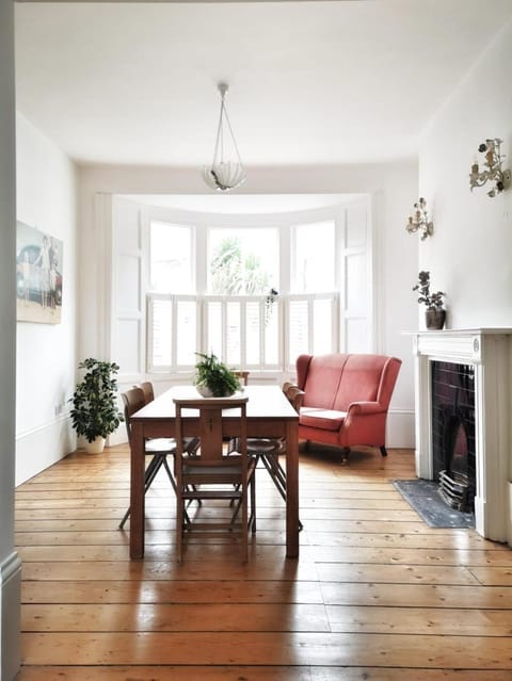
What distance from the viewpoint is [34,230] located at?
395 centimetres

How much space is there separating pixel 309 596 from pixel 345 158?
4204mm

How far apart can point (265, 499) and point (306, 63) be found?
3.13 m

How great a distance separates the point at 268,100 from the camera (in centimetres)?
362

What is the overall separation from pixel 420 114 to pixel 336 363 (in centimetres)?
258

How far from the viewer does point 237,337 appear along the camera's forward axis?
584 cm

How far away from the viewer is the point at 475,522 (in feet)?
9.60

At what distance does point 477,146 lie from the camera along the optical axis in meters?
3.15

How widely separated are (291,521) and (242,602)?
56cm

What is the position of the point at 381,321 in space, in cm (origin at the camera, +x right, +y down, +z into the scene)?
(137, -21, 498)

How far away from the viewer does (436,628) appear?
1.87 m

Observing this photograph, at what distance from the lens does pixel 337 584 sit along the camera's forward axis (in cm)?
221

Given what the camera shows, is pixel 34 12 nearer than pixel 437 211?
Yes

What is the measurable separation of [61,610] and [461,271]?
3.26 metres

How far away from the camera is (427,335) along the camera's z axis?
3.75m

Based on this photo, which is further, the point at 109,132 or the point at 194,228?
the point at 194,228

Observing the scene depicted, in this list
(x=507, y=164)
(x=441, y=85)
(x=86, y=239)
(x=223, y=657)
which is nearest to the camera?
(x=223, y=657)

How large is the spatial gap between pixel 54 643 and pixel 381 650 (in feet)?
4.15

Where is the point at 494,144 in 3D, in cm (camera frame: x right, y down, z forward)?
(145, -119, 277)

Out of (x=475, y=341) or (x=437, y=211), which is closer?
(x=475, y=341)

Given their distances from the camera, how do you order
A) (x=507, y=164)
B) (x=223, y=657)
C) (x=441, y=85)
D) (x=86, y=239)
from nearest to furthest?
(x=223, y=657) < (x=507, y=164) < (x=441, y=85) < (x=86, y=239)

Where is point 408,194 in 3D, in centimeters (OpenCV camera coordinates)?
(166, -160, 499)

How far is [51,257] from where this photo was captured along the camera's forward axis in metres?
4.29
